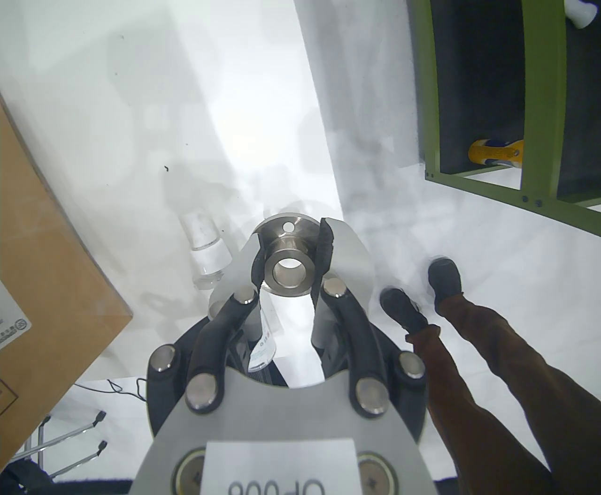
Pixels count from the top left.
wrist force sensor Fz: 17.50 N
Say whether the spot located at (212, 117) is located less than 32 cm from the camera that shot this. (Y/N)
Y
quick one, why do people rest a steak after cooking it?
Resting lets the juices settle so less runs out when you cut it.
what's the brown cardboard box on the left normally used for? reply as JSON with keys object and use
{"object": "cardboard box", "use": "storing or shipping goods"}
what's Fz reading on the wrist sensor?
17.50 N
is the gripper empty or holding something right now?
It's holding a round metal flanged part between its fingers.
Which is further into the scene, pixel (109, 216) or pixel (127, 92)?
pixel (109, 216)
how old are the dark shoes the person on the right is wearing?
I can't tell the age of the shoes from a photo.
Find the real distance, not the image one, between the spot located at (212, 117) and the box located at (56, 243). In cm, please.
16.5
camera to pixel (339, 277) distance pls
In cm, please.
9.7
